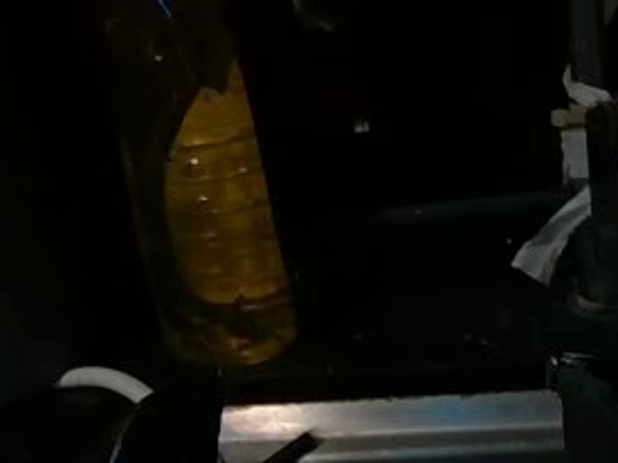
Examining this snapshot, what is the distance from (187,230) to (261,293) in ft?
0.171

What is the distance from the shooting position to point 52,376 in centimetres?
49.0

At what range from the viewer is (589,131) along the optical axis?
0.391m

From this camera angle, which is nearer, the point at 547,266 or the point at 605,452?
the point at 605,452

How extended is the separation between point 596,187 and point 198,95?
19.7cm

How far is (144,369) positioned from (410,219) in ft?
0.557

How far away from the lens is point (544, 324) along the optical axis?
46.1cm

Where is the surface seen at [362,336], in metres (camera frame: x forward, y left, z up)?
(0.492, -0.029, -0.056)

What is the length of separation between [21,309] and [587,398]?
42.0cm

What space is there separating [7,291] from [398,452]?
0.709 ft

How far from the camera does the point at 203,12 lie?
1.455 ft

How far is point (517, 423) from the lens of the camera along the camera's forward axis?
42.1cm

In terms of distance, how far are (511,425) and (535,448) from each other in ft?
0.049

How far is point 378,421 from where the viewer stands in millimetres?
440

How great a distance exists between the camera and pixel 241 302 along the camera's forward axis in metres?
0.486

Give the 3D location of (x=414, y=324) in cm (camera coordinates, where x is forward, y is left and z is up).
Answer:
(48.9, -5.7, -5.0)

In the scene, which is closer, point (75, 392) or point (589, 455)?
point (589, 455)

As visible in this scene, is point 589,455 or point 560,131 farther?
point 560,131

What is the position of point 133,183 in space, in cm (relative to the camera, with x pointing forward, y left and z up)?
(48.5, 9.3, 2.6)

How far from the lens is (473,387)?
437 mm

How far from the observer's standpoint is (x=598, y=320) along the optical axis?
449mm
